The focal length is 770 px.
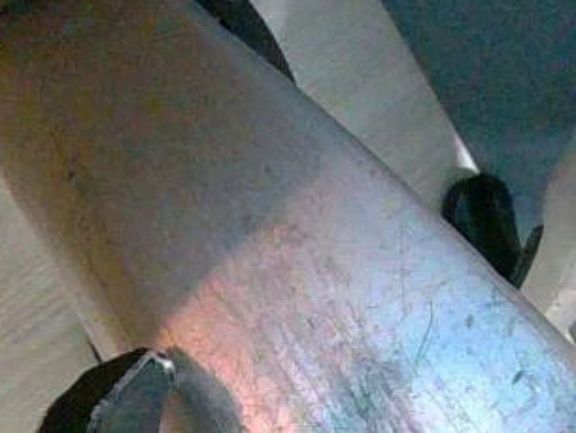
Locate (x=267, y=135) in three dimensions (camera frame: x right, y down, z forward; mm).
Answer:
(-4, -16, 153)

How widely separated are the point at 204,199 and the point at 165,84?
0.04m

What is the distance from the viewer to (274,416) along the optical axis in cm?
11.2

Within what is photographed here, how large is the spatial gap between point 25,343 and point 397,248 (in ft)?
1.39

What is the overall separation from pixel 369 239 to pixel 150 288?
38 mm

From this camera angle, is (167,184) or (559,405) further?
(167,184)

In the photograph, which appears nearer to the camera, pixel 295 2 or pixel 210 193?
pixel 210 193

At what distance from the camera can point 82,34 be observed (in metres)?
0.19

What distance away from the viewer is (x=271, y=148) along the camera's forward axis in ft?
0.49

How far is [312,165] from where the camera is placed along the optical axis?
14.3 centimetres

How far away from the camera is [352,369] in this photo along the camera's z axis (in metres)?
0.11

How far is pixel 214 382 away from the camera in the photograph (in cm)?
11.8

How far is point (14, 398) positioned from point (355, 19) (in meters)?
0.37

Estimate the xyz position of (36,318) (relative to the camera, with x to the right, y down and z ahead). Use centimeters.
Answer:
(-16.2, 6.6, 50.6)

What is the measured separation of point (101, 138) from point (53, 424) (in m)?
0.09

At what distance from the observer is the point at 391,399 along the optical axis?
0.11 meters

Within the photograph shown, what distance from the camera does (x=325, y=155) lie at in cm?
14.5

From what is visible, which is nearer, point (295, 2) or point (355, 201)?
point (355, 201)

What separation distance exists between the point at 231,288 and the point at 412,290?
30 millimetres

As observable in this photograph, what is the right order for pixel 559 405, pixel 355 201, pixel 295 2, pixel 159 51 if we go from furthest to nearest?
pixel 295 2, pixel 159 51, pixel 355 201, pixel 559 405

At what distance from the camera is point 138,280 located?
13.4 centimetres

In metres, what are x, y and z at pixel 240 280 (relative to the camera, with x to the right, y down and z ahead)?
(-0.008, 0.011, 0.128)

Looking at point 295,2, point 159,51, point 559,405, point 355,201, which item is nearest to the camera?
point 559,405
